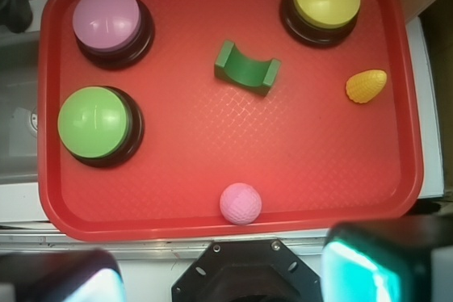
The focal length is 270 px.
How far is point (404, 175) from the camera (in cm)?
29.1
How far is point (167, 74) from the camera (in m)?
0.297
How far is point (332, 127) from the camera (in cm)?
29.6
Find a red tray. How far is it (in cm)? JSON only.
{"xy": [221, 154], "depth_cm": 29.3}
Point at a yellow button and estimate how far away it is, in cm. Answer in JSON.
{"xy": [326, 1], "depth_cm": 26.8}
